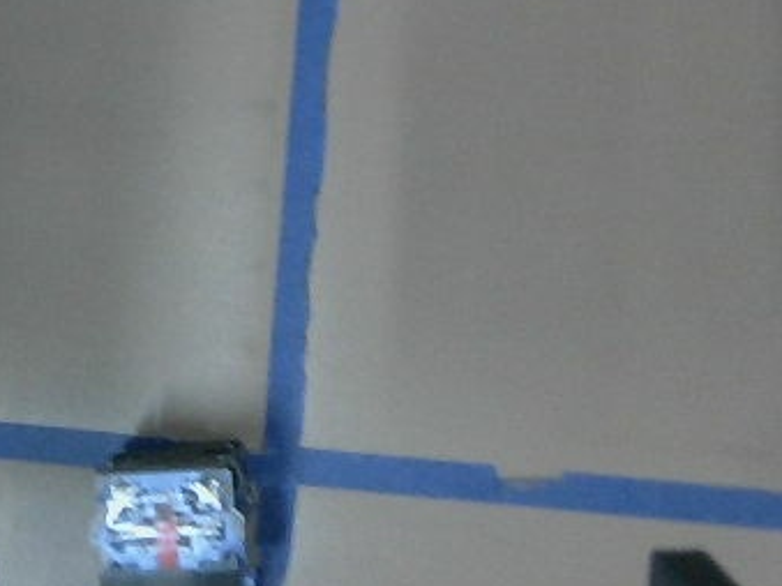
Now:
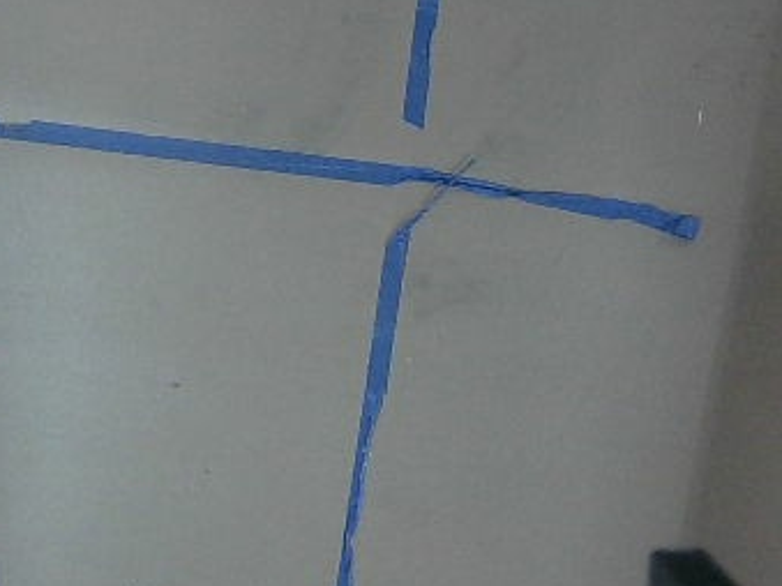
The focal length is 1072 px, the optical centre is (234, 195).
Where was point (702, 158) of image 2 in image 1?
out of view
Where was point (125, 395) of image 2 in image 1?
out of view
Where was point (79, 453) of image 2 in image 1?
out of view
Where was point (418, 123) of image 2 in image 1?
out of view
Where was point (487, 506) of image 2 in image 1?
out of view
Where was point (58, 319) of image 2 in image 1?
out of view
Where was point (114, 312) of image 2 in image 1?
out of view
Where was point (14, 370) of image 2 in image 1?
out of view
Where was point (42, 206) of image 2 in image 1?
out of view
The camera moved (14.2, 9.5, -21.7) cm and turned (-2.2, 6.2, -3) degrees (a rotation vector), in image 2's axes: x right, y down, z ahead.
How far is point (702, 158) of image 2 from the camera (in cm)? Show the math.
Same point in image 1: out of view, so can't triangulate
Depth by eye ~ 48.4 cm
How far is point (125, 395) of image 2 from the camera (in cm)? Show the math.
Same point in image 1: out of view, so can't triangulate
Depth by eye ~ 49.4 cm
